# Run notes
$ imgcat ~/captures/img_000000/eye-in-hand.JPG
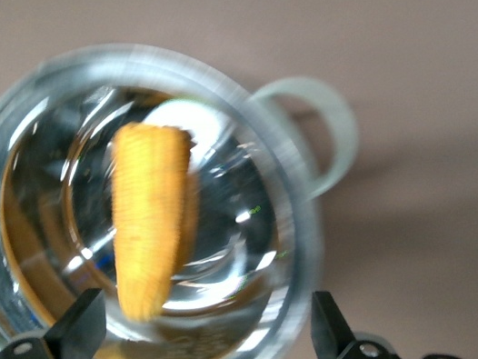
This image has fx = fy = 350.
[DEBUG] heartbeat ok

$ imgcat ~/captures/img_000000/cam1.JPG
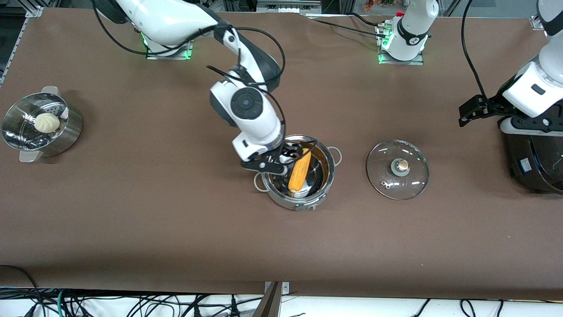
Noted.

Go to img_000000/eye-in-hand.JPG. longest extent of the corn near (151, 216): 5.5 inches
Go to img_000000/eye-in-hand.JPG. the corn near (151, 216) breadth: 2.5 inches
